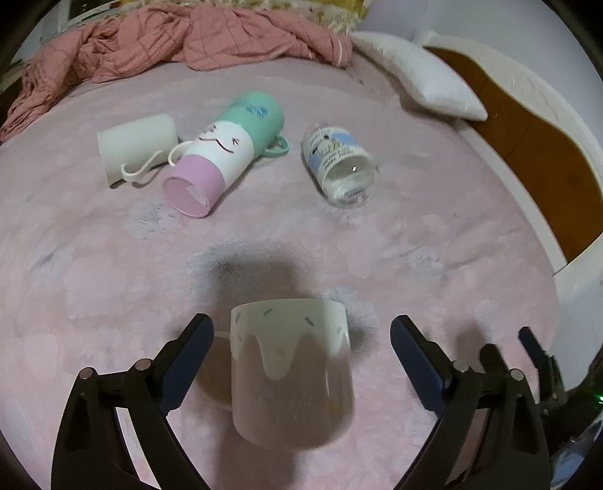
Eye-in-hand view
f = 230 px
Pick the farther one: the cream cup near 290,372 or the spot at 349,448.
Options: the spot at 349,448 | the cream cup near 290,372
the spot at 349,448
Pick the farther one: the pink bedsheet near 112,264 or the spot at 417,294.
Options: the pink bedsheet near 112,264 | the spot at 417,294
the spot at 417,294
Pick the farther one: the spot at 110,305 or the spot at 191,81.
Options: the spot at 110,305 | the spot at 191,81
the spot at 191,81
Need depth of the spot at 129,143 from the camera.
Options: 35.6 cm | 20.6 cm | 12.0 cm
20.6 cm
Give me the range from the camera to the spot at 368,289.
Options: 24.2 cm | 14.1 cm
24.2 cm
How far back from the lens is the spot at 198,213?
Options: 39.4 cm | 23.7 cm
23.7 cm
